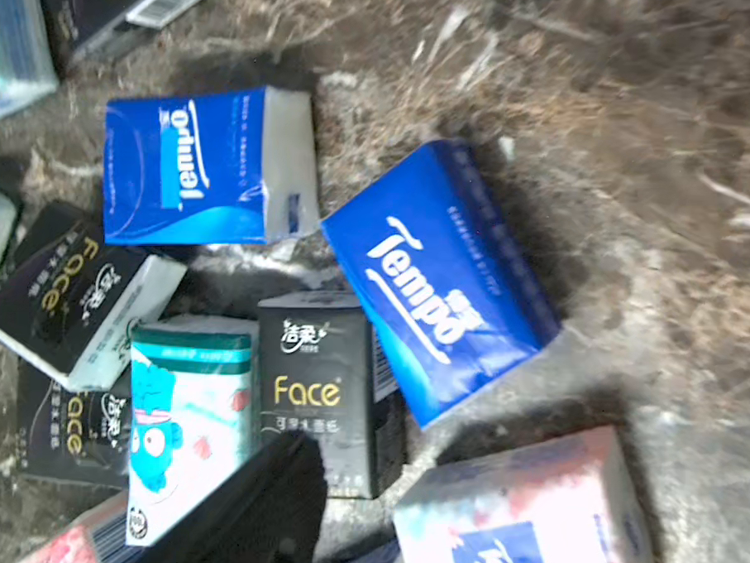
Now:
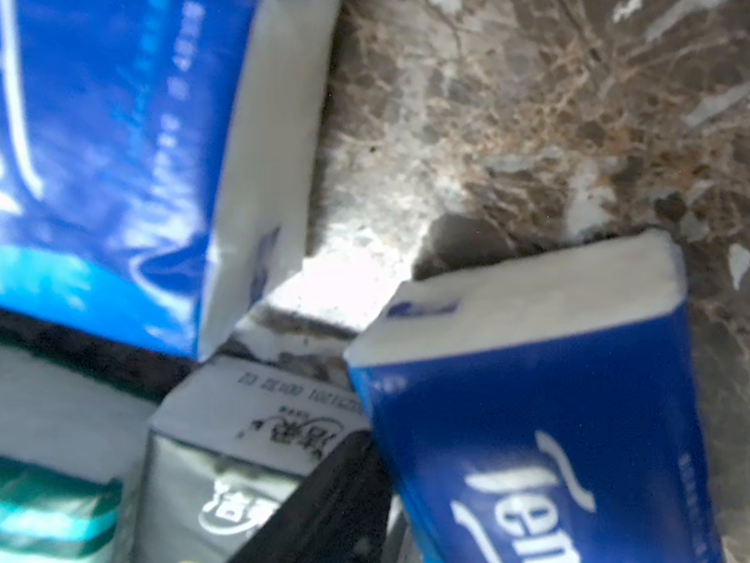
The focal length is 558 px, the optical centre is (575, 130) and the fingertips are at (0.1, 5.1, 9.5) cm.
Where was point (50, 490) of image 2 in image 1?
[223, 340]
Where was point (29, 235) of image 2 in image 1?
[206, 204]
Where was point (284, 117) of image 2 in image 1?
[290, 141]
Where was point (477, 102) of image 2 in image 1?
[373, 119]
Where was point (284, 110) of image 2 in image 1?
[289, 137]
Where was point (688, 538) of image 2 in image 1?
[465, 248]
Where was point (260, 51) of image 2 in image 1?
[269, 108]
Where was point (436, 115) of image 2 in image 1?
[359, 132]
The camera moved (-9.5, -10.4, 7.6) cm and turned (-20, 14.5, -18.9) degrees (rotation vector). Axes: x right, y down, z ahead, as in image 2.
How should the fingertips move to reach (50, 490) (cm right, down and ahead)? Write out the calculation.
In image 1: (223, 340)
Lens distortion: small
Without the rotation = (223, 340) rotated by (20, -14.5, 18.9) degrees = (-27, -11)
Parallax in y = -11 - 490 = -501 px
Pixels from centre = -11 - 130 = -141 px
Depth = (focal length * move down - pixels from centre * move ahead) / parallax = (558 * (-10.4) - (-141) * 7.6) / (-501) = (-5803.2 - (-1071.6)) / (-501) = -4731.6 / (-501) = 9.4 cm
Right of the camera ~ -8.9 cm
Down from the camera ~ 5.7 cm
Offset = (right, down, depth) - fingertips = (-8.9, 5.7, 9.4) - (0.1, 5.1, 9.5) = (-9.0, 0.6, -0.1) cm
Between the fingers? no
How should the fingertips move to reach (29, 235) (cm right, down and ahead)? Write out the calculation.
In image 1: (206, 204)
Lens distortion: small
Without the rotation = (206, 204) rotated by (20, -14.5, 18.9) degrees = (-47, -192)
Parallax in y = -192 - 235 = -427 px
Pixels from centre = -192 - 130 = -322 px
Depth = (focal length * move down - pixels from centre * move ahead) / parallax = (558 * (-10.4) - (-322) * 7.6) / (-427) = (-5803.2 - (-2447.2)) / (-427) = -3356 / (-427) = 7.9 cm
Right of the camera = (x - centre x) * depth / focal length = (29 - 575) * 7.9 / 558 = -7.7 cm
Down from the camera = (y - centre y) * depth / focal length = (235 - 130) * 7.9 / 558 = 1.5 cm
Offset = (right, down, depth) - fingertips = (-7.7, 1.5, 7.9) - (0.1, 5.1, 9.5) = (-7.8, -3.6, -1.6) cm
Between the fingers? no
